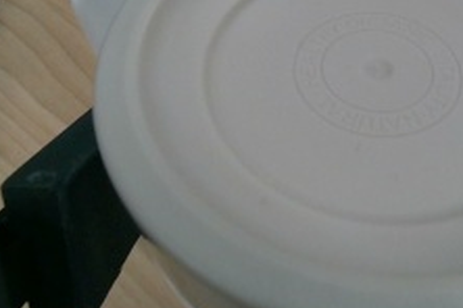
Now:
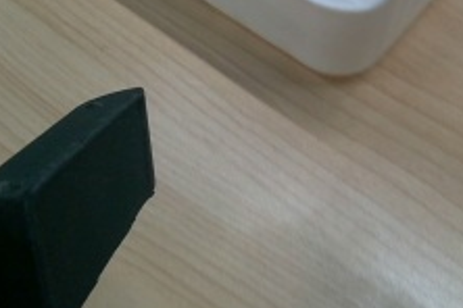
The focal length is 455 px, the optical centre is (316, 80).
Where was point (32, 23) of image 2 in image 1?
out of view
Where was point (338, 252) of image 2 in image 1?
out of view
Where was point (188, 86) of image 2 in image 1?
out of view
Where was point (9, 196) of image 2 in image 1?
on the gripper
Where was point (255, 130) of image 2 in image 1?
out of view
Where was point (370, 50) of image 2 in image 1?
out of view
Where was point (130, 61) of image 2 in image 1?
out of view
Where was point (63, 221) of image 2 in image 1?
on the gripper
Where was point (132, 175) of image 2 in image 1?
on the gripper
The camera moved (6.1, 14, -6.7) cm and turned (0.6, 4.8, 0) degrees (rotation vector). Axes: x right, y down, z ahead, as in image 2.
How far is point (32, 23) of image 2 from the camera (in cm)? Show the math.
Same point in image 1: out of view, so can't triangulate
Estimated depth ≈ 21.0 cm
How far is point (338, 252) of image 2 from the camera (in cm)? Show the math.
Same point in image 1: out of view, so can't triangulate
Estimated depth ≈ 15.4 cm
